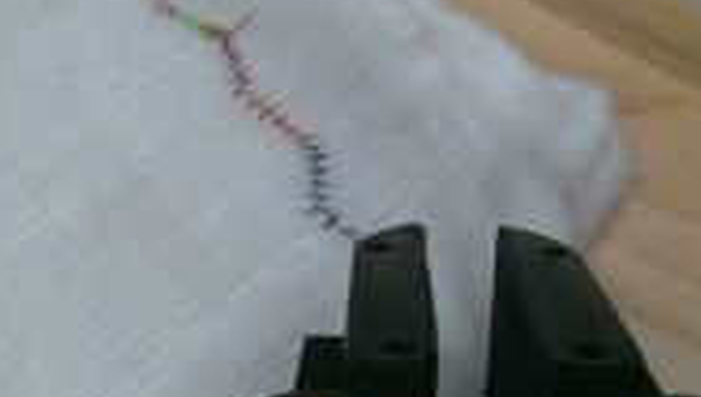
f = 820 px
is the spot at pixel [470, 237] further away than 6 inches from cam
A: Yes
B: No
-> B
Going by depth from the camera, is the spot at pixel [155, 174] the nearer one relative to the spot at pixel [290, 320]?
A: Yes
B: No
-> B
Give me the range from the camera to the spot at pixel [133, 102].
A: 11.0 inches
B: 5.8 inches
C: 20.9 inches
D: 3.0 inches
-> B
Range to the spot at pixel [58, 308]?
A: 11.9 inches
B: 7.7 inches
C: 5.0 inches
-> C
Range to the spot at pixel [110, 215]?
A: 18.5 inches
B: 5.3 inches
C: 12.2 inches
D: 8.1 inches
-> B
